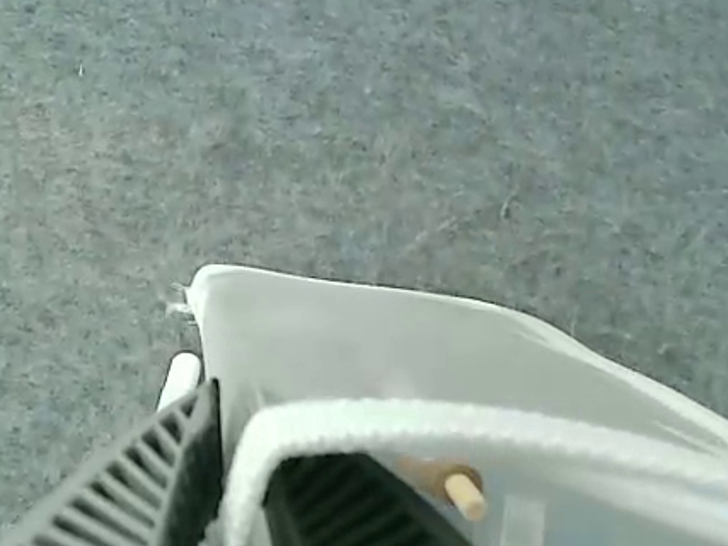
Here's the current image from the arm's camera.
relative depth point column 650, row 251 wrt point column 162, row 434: 21.1cm
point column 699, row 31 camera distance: 38.3cm
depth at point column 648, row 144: 35.0cm
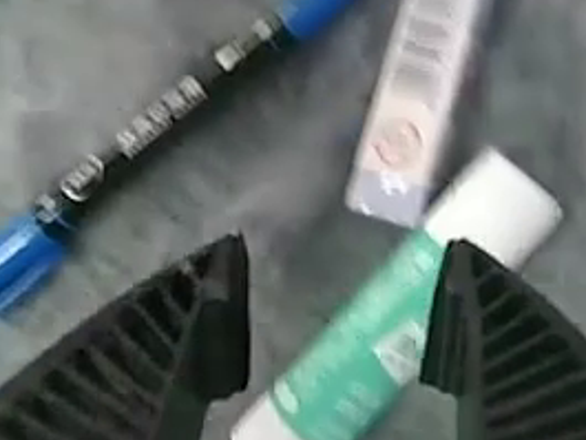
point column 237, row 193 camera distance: 23.4cm
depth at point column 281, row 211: 23.0cm
